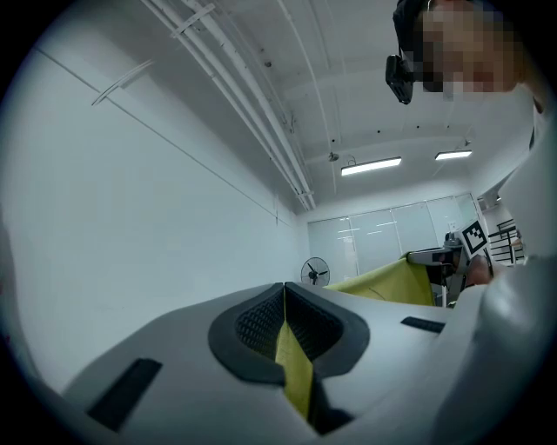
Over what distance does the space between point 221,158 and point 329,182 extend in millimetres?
2945

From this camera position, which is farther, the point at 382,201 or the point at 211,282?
the point at 382,201

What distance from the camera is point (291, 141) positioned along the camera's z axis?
1859mm

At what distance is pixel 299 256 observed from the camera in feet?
10.344

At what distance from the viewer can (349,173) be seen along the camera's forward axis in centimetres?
214.0

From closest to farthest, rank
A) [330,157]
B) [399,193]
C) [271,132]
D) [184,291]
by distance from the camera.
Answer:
[184,291] < [271,132] < [330,157] < [399,193]

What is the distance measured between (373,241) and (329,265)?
117.5cm

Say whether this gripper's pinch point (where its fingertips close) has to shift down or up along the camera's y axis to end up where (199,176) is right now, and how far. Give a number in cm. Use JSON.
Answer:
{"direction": "up", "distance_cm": 41.6}

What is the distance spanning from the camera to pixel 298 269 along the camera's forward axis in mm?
2906

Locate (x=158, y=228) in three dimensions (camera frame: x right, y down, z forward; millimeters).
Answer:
(-717, 47, 612)

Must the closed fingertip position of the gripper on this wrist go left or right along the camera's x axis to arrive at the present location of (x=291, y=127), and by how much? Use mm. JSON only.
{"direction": "right", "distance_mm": 170}

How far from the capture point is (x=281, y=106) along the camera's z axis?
4.527ft

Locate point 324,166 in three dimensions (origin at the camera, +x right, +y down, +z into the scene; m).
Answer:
(1.066, -1.307, 2.961)

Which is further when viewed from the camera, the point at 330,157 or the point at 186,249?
the point at 330,157

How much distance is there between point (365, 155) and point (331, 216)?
5.487 ft

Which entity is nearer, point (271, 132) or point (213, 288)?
point (213, 288)

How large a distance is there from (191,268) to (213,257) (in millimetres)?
215

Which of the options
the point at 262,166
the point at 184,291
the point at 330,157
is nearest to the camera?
the point at 184,291

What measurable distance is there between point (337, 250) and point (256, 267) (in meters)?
2.154

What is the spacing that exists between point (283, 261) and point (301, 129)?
2.510 metres

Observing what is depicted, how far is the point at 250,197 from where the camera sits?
5.308ft

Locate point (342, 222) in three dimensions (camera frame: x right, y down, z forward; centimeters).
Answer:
(151.1, 6.8, 300.6)

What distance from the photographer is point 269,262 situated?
5.844ft

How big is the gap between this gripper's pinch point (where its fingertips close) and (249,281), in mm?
1380

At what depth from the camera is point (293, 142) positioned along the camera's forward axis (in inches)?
74.85

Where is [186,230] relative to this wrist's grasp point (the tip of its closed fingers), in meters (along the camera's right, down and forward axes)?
(-0.650, 0.020, 0.679)

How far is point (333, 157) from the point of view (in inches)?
71.38
